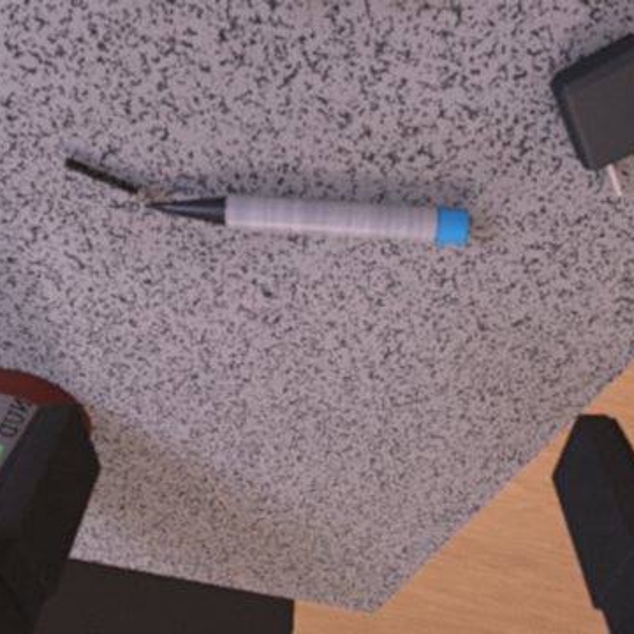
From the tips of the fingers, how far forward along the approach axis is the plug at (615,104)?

The plug at (615,104) is 9.2 cm ahead.

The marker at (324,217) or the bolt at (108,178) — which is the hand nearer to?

The nearer one: the marker.

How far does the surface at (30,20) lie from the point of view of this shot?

Close to 17.4 cm.

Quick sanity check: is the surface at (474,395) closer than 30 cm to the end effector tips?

Yes

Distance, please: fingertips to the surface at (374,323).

Roughly 12.4 cm.

